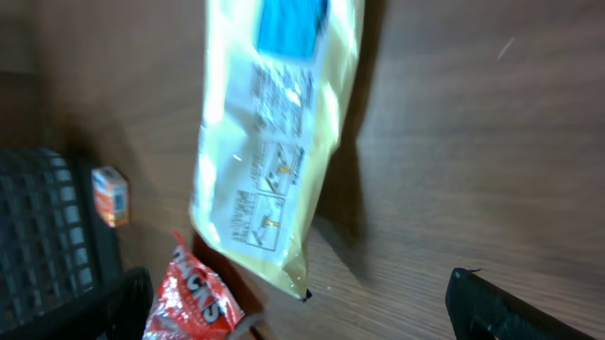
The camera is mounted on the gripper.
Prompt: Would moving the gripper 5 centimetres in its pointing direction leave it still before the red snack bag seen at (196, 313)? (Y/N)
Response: Y

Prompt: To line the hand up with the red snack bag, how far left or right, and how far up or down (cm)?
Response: 10.0 centimetres to the left and 17.4 centimetres down

